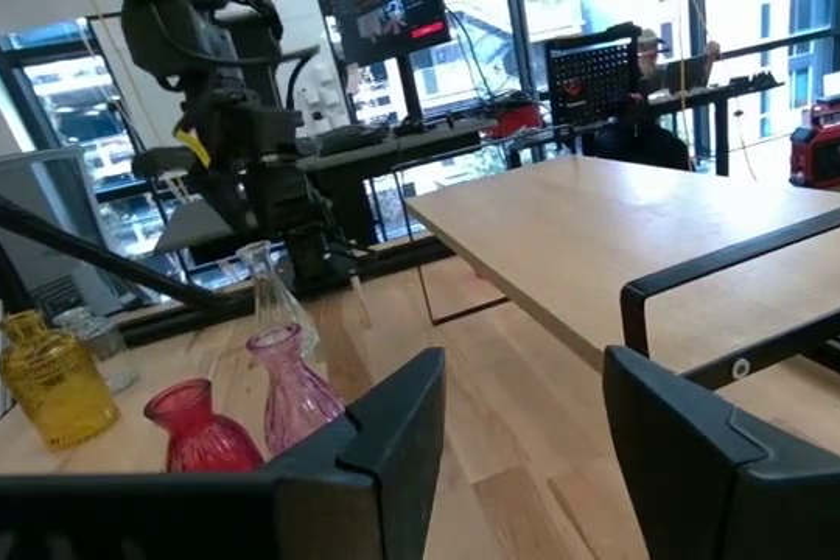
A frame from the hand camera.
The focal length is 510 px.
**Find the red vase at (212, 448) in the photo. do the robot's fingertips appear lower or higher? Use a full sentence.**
The robot's fingertips are higher in the photo.

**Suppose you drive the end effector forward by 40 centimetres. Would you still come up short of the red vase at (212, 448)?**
Nope

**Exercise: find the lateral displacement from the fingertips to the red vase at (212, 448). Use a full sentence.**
The lateral shift required before the jaws line up with the red vase at (212, 448) is 0.17 metres left.

